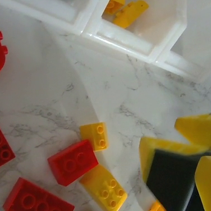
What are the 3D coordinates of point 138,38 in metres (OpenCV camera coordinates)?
(0.045, -0.090, 0.298)

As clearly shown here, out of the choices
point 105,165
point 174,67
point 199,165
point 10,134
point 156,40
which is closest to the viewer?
point 199,165

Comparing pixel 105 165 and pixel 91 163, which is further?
pixel 105 165

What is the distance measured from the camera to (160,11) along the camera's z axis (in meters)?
0.32

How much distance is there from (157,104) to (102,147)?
0.15 meters

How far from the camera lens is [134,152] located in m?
0.32

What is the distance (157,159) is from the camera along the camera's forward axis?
17.6cm

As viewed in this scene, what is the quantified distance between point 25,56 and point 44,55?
2.4 cm

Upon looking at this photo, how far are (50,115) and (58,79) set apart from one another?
0.05 meters

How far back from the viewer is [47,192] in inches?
8.54

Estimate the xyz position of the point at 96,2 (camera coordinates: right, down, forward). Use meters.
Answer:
(-0.010, -0.117, 0.244)

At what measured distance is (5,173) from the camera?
0.22 metres

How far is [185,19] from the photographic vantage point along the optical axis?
306 millimetres

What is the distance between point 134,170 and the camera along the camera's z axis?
1.039 feet

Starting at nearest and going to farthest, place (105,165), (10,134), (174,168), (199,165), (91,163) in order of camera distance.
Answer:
(199,165)
(174,168)
(10,134)
(91,163)
(105,165)

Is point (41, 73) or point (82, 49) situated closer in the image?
point (41, 73)

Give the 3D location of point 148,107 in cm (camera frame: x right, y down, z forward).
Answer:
(6.6, 0.3, 35.3)

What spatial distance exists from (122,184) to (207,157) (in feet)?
0.74

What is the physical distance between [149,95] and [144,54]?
0.234 feet

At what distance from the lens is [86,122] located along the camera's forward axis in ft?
0.93

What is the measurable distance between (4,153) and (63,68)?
0.13 m

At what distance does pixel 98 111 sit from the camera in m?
0.30

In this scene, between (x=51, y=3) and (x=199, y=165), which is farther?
(x=51, y=3)
